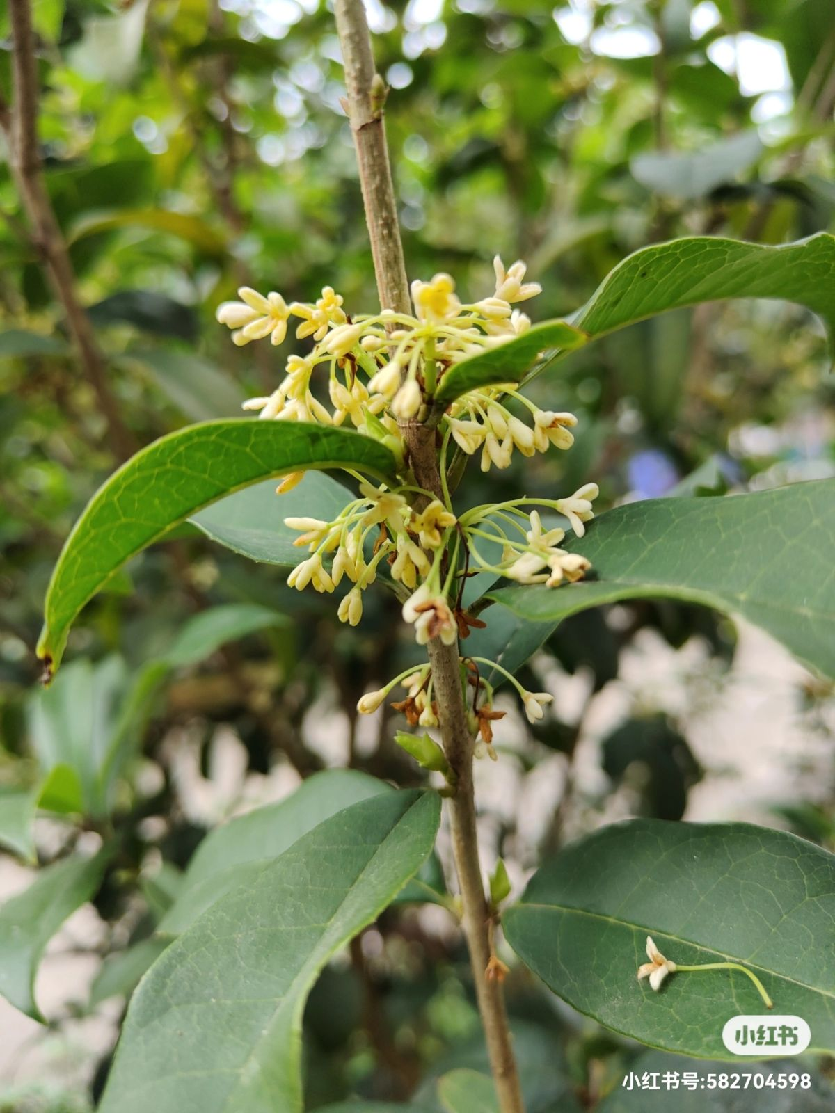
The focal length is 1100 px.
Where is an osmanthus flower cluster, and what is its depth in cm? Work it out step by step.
Location: (409, 515)
Edge pixels: (328, 287), (493, 755)
Apparent span = sqrt((493 - 328)^2 + (755 - 287)^2) = 496 px
True span: about 6.6 cm
Distance from the camera = focal length * true span / apparent span = 1100 * 6.6 / 496 = 14.6 cm
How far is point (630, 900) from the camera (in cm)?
16.1
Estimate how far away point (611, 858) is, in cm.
16.9
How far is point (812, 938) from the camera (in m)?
0.146
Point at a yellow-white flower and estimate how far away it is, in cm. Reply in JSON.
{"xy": [255, 316], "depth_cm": 15.4}
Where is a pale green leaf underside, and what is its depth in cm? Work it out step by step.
Location: (181, 495)
Edge pixels: (48, 589), (339, 428)
Apparent span = sqrt((339 - 48)^2 + (589 - 428)^2) = 333 px
True span: about 4.0 cm
Distance from the camera = focal length * true span / apparent span = 1100 * 4.0 / 333 = 13.2 cm
